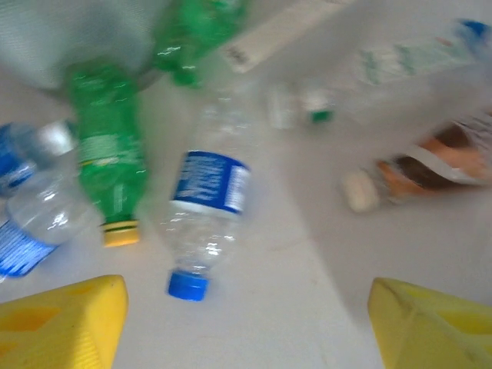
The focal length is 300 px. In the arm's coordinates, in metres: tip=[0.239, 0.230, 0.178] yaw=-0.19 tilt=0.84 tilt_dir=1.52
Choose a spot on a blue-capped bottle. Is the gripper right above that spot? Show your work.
Blue-capped bottle: pixel (207, 201)
Going straight down, the gripper lands at: (277, 296)
Gap right in the image ≈ -0.047 m
Gap up in the image ≈ 0.065 m
Image right, in the arm's axes = (cos(yaw), sin(yaw)) = (cos(-0.19), sin(-0.19)) = (0.982, -0.189)
Image up, in the arm's axes = (-sin(yaw), cos(yaw)) = (0.189, 0.982)
Move = gap right × image right + gap up × image up = -0.047 × (0.982, -0.189) + 0.065 × (0.189, 0.982) = (-0.034, 0.073) m
New position = tip + move = (0.239, 0.230) + (-0.034, 0.073) = (0.205, 0.303) m
Distance to move = √((-0.034)² + 0.073²) = 0.081 m
Lined up (within 0.02 m)? 0.081 ≥ 0.02, so no
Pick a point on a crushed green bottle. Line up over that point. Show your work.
Crushed green bottle: pixel (194, 27)
Going straight down, the gripper lands at: (277, 296)
Gap right in the image ≈ -0.071 m
Gap up in the image ≈ 0.243 m
Image right, in the arm's axes = (cos(yaw), sin(yaw)) = (cos(-0.19), sin(-0.19)) = (0.982, -0.189)
Image up, in the arm's axes = (-sin(yaw), cos(yaw)) = (0.189, 0.982)
Move = gap right × image right + gap up × image up = -0.071 × (0.982, -0.189) + 0.243 × (0.189, 0.982) = (-0.024, 0.252) m
New position = tip + move = (0.239, 0.230) + (-0.024, 0.252) = (0.215, 0.482) m
Distance to move = √((-0.024)² + 0.252²) = 0.253 m
Lined up before moving (within 0.02 m)? 0.253 ≥ 0.02, so no
